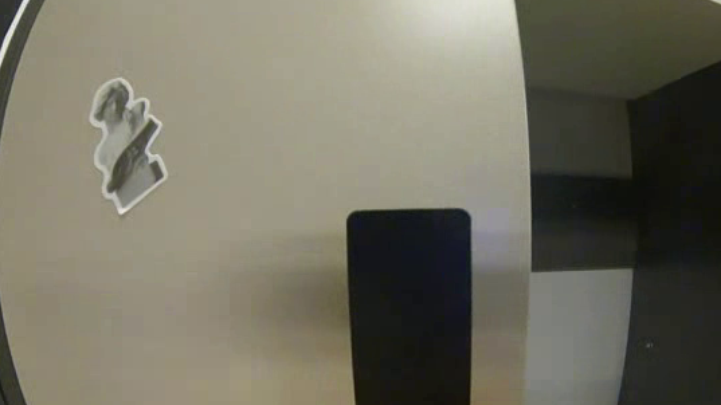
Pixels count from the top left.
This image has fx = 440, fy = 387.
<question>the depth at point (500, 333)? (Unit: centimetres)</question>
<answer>15.3 centimetres</answer>
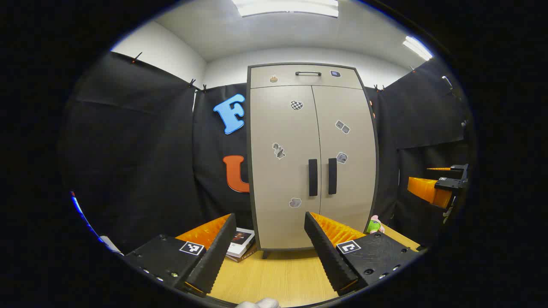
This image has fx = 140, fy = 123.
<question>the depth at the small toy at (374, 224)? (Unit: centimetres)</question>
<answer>52.5 centimetres</answer>
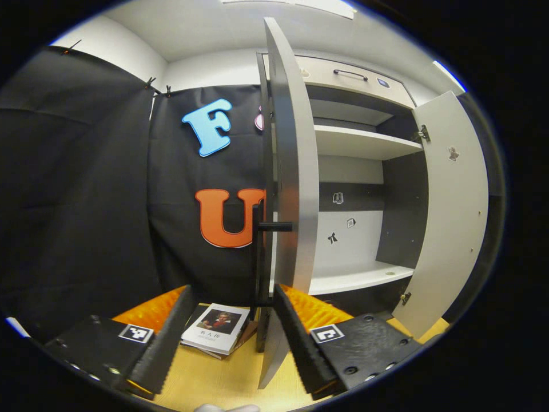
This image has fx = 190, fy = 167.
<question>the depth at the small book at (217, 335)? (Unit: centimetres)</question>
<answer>45.3 centimetres</answer>
